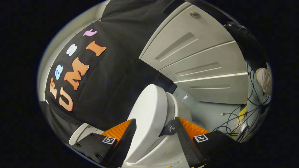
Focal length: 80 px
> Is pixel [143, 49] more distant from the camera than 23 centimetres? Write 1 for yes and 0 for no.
1
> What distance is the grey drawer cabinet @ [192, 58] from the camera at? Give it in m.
0.20 metres
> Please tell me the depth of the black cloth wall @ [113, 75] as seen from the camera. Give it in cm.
88 centimetres
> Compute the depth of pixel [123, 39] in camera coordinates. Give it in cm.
87 centimetres
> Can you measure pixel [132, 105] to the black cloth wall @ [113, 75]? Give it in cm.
49 centimetres
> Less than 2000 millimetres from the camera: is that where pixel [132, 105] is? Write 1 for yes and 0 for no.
1
